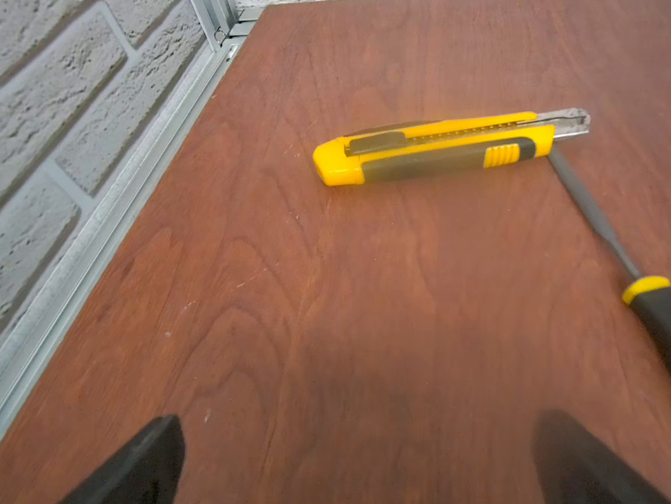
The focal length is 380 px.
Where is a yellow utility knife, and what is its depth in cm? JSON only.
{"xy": [409, 149], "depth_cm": 21.7}
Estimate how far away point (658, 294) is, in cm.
15.4
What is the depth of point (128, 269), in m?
0.231
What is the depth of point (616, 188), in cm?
20.2
